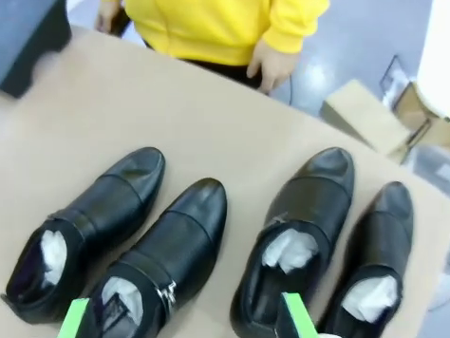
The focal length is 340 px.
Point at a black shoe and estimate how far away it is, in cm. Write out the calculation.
Pixel: (110, 211)
Opposite edges: (60, 209), (108, 250)
Span in pixels = sqrt((108 - 60)**2 + (250 - 209)**2) = 63 px
True span ~ 7.3 cm
Depth = focal length * true span / span in pixels = 340 * 7.3 / 63 = 39.4 cm
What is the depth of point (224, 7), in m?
0.542
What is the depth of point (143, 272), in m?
0.336
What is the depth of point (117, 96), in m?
0.531
